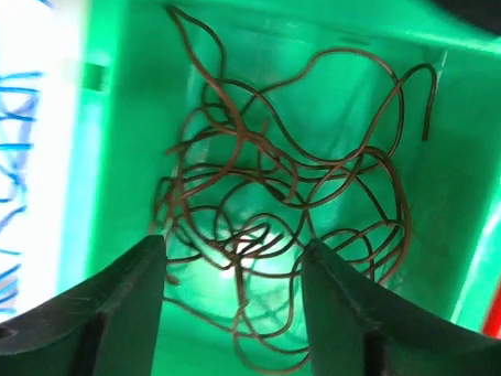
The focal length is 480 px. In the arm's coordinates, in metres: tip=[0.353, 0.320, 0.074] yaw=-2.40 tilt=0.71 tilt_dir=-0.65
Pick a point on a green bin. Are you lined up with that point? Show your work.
Green bin: at (120, 118)
Spot straight below the gripper: (252, 210)
Offset right in the image ~ -0.030 m
Offset up in the image ~ 0.041 m
Image right, in the arm's axes = (cos(yaw), sin(yaw)) = (cos(-2.40), sin(-2.40)) = (-0.737, -0.675)
Image up, in the arm's axes = (-sin(yaw), cos(yaw)) = (0.675, -0.737)
Move = offset right * image right + offset up * image up = -0.030 * (-0.737, -0.675) + 0.041 * (0.675, -0.737) = (0.050, -0.010) m
New position = tip + move = (0.353, 0.320) + (0.050, -0.010) = (0.403, 0.310) m
Distance to move = sqrt(0.050**2 + (-0.010)**2) = 0.051 m
Lined up (within 0.02 m)? 0.051 >= 0.02, so no
